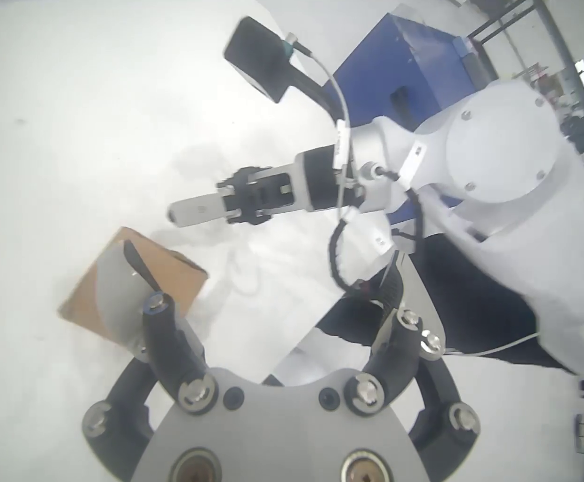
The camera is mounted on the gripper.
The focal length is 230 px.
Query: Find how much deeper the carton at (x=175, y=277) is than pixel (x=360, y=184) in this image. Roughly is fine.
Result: Around 3 cm deeper.
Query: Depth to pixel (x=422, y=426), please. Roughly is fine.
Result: 7 cm.
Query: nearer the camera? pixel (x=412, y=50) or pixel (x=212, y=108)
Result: Pixel (x=212, y=108) sits closer.
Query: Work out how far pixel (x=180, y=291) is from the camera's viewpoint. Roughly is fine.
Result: Maybe 20 cm.
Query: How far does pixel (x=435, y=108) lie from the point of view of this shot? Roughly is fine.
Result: Looks like 43 cm.
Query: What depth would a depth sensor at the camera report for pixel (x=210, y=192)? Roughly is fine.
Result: It's about 31 cm away.
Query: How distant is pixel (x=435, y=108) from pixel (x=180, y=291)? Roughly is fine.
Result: approx 53 cm
